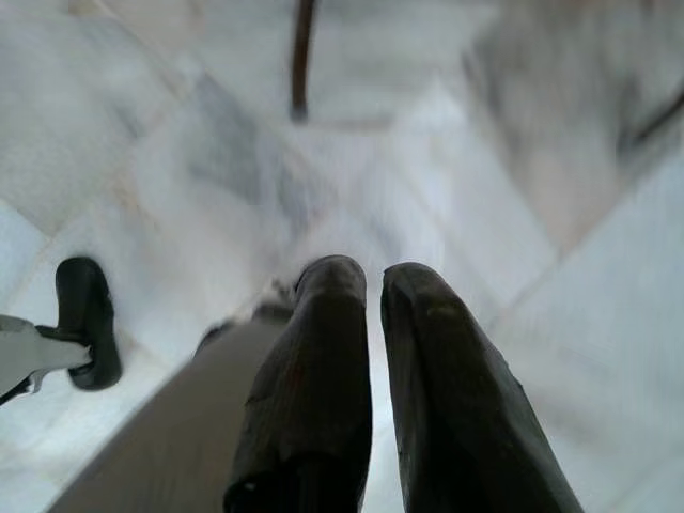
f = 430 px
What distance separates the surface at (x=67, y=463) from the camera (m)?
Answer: ~0.634 metres
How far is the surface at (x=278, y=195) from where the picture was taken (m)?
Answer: ~0.612 metres
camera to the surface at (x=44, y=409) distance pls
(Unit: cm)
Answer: ~63.0 centimetres
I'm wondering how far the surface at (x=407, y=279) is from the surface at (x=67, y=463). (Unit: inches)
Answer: ~29.8 inches
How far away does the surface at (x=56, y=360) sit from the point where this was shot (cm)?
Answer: ~53.2 centimetres
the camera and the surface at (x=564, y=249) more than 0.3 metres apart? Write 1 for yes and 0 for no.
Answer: 1
